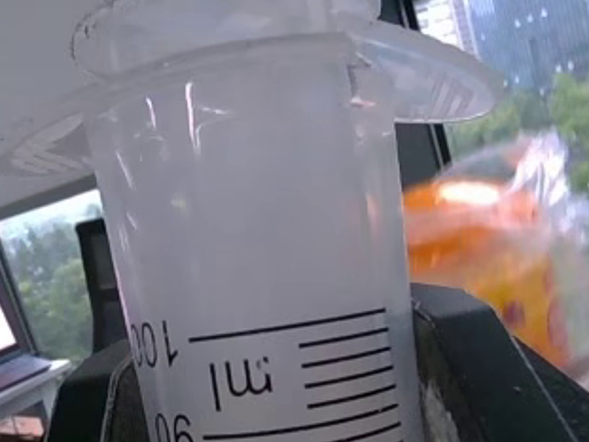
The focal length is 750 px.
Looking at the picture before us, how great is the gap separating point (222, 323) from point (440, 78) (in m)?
0.04

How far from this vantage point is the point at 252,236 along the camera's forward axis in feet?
0.25

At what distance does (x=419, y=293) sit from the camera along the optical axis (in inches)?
3.76

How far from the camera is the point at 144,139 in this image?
80 mm

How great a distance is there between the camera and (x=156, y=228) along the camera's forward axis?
80 millimetres

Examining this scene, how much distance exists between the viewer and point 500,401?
0.07 meters

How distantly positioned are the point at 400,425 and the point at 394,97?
0.128 ft

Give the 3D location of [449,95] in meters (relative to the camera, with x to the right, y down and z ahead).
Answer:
(0.019, -0.015, 0.099)

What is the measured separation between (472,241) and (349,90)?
14.36 inches

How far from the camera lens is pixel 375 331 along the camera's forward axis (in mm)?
81

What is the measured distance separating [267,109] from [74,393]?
38mm

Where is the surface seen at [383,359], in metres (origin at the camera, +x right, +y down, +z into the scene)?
(0.009, 0.015, 0.081)

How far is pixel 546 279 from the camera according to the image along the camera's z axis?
444 mm

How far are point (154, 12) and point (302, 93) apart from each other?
18mm

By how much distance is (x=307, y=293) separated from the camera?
78 millimetres

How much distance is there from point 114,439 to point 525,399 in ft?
0.14

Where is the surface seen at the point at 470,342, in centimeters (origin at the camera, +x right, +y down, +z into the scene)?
(1.8, 1.3, 8.0)

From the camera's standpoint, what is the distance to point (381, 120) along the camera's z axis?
86 millimetres
